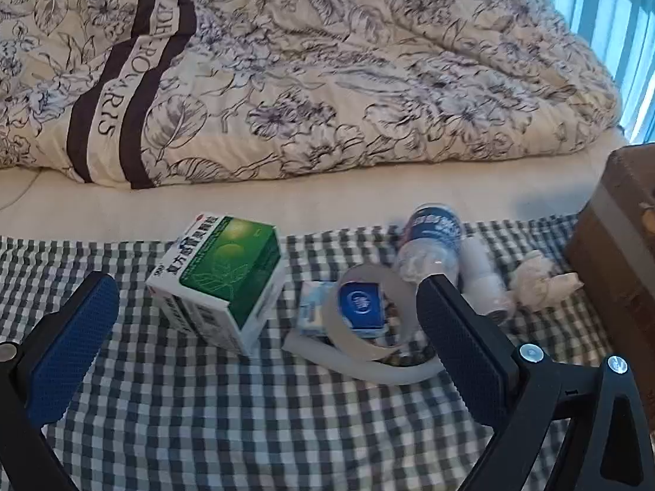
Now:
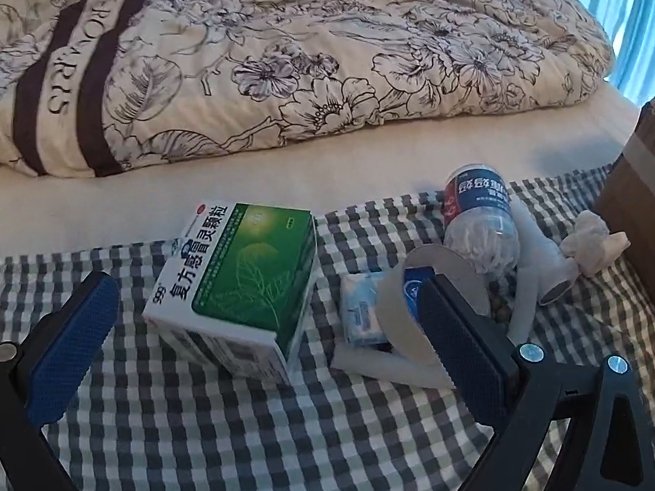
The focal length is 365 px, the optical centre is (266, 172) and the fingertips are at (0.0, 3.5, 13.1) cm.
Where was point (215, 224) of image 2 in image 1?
[206, 228]
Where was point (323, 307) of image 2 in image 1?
[286, 304]
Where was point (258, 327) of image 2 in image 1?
[218, 297]
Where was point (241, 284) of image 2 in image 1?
[214, 269]
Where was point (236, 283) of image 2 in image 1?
[211, 268]
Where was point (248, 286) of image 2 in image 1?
[218, 270]
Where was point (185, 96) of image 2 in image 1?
[207, 132]
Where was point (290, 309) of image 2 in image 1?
[250, 295]
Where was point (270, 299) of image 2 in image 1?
[231, 280]
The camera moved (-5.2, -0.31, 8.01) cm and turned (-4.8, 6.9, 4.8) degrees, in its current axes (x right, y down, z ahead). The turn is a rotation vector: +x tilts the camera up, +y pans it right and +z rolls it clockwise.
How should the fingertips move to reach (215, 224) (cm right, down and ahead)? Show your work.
Same point in image 1: (206, 228)
Lens distortion: small
Without the rotation = (206, 228) rotated by (4.8, -6.9, -4.8) degrees = (164, 205)
Shift in x = 164 - 215 = -51 px
Pixels from centre = 164 - 266 = -102 px
Depth = (focal length * move right - pixels from centre * move ahead) / shift = (365 * (-5.2) - (-102) * 8.01) / (-51) = (-1898 - (-817.02)) / (-51) = -1080.98 / (-51) = 21.2 cm
Right of the camera = (x - centre x) * depth / focal length = (215 - 266) * 21.2 / 365 = -3.0 cm
Down from the camera = (y - centre y) * depth / focal length = (224 - 172) * 21.2 / 365 = 3.0 cm
Offset = (right, down, depth) - fingertips = (-3.0, 3.0, 21.2) - (0.0, 3.5, 13.1) = (-3.0, -0.5, 8.1) cm
Is that point where the fingertips would close? no
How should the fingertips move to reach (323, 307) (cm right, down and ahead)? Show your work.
Same point in image 1: (286, 304)
Lens distortion: small
Without the rotation = (286, 304) rotated by (4.8, -6.9, -4.8) degrees = (252, 270)
Shift in x = 252 - 323 = -71 px
Pixels from centre = 252 - 266 = -14 px
Depth = (focal length * move right - pixels from centre * move ahead) / shift = (365 * (-5.2) - (-14) * 8.01) / (-71) = (-1898 - (-112.14)) / (-71) = -1785.86 / (-71) = 25.2 cm
Right of the camera ~ 4.2 cm
Down from the camera ~ 9.9 cm
Offset = (right, down, depth) - fingertips = (4.2, 9.9, 25.2) - (0.0, 3.5, 13.1) = (4.2, 6.4, 12.1) cm
Is that point where the fingertips would close? no
